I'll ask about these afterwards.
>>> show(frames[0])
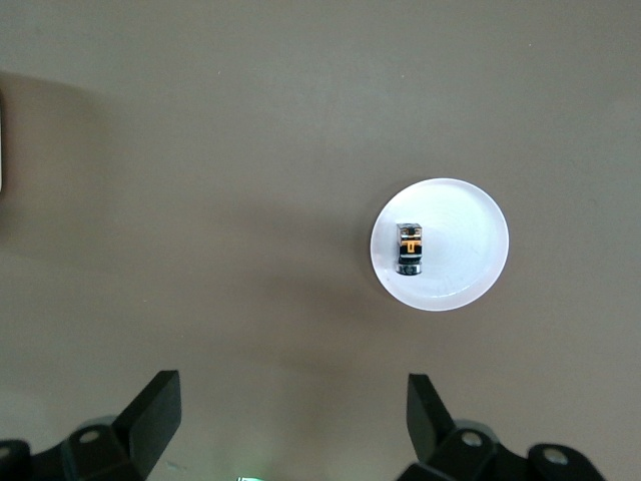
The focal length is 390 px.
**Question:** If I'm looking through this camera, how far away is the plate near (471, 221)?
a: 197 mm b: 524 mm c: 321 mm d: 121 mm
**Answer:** b

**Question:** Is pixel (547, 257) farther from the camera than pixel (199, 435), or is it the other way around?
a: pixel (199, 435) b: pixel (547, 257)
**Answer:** a

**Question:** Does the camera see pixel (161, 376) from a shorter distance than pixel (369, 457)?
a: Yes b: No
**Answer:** a

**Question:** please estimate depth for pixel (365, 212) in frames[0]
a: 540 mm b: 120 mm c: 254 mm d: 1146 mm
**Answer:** a

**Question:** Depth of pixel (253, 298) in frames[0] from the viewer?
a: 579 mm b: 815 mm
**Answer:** a

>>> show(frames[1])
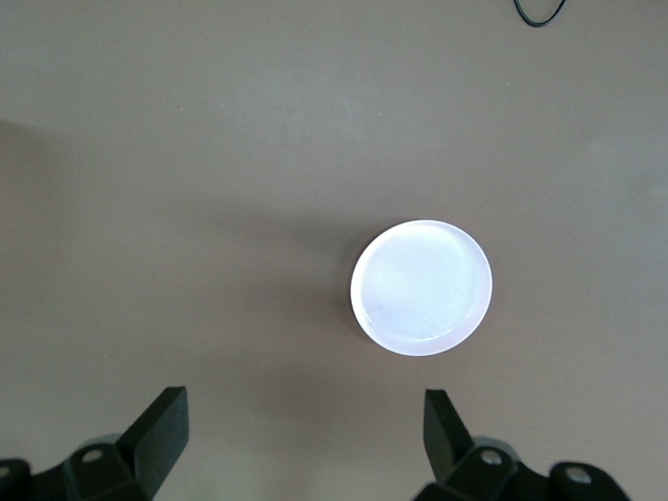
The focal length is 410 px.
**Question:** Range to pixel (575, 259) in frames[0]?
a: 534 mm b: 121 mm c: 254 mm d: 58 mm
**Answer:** a

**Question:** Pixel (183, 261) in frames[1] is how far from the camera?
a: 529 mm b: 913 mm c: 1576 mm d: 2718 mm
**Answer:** a

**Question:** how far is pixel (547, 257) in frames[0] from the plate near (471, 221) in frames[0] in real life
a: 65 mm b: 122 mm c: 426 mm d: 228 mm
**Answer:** b

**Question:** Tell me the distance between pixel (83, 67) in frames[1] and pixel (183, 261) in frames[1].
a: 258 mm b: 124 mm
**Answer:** a

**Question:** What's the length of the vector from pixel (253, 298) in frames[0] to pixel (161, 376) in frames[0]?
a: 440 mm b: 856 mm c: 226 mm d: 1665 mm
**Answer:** a

